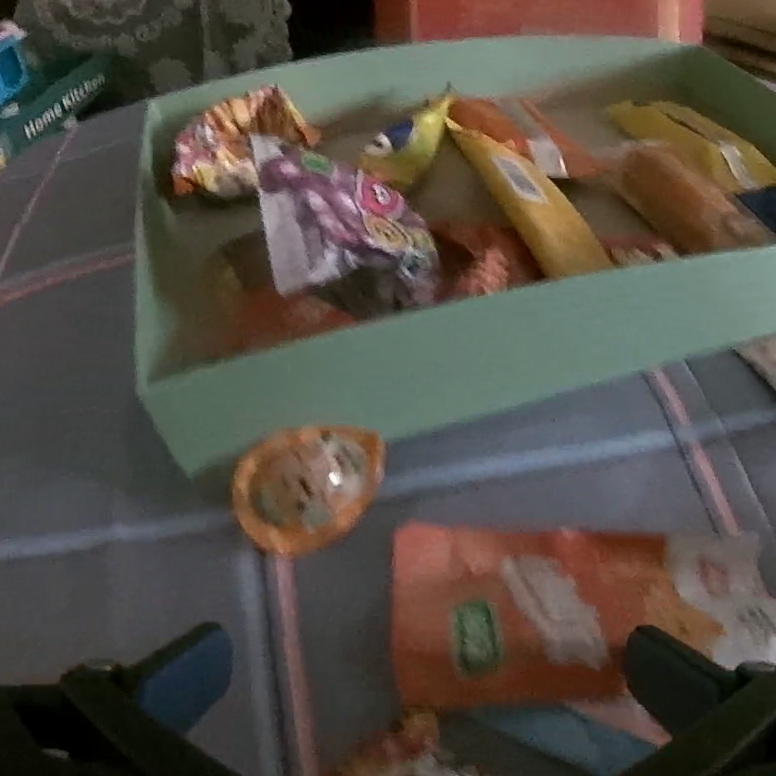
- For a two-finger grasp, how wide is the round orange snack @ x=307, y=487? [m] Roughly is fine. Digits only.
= 0.05
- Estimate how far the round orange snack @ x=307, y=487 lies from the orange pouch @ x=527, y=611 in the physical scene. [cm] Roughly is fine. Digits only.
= 8
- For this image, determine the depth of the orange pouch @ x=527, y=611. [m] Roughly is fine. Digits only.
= 0.17
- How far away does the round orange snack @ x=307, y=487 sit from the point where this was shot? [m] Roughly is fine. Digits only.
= 0.19
